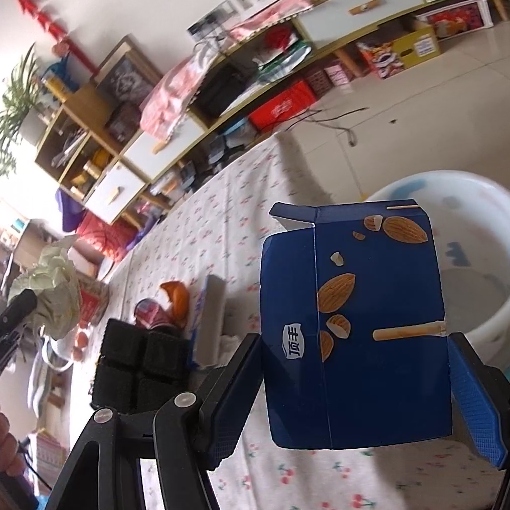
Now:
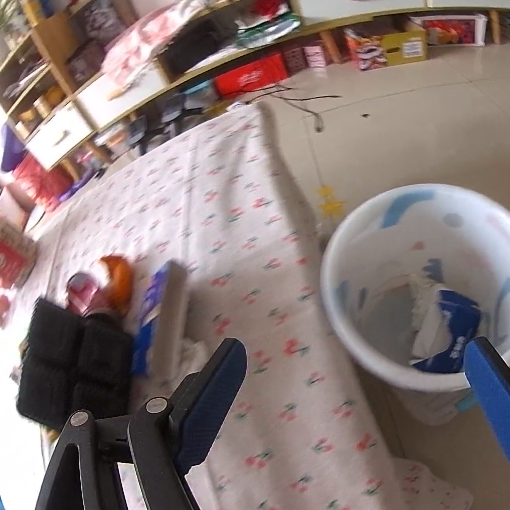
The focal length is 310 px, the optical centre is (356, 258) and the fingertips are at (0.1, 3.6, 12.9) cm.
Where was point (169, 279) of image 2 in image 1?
[207, 289]
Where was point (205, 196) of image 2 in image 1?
[239, 222]
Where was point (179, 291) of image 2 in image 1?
[219, 299]
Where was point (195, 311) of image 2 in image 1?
[235, 314]
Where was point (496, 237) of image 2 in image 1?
[491, 209]
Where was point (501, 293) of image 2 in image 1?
out of view
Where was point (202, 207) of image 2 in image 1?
[237, 231]
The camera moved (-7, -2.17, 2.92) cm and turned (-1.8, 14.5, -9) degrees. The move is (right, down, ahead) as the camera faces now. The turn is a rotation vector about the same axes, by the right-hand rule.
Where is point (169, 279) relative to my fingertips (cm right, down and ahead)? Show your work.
In image 1: (207, 289)
Lens distortion: too large to triangulate
Depth ≈ 20.8 cm
Right of the camera ≈ -14.5 cm
Down from the camera ≈ 1.6 cm
Offset = (right, down, depth) - fingertips = (-14.5, 1.6, 20.8) - (0.1, 3.6, 12.9) = (-14.6, -2.0, 7.9) cm
Is that point where the fingertips would close? no
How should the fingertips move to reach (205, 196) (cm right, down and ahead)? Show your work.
In image 1: (239, 222)
Lens distortion: too large to triangulate
Depth ≈ 31.0 cm
Right of the camera ≈ -16.8 cm
Down from the camera ≈ -6.9 cm
Offset = (right, down, depth) - fingertips = (-16.8, -6.9, 31.0) - (0.1, 3.6, 12.9) = (-16.9, -10.5, 18.1) cm
Is that point where the fingertips would close? no
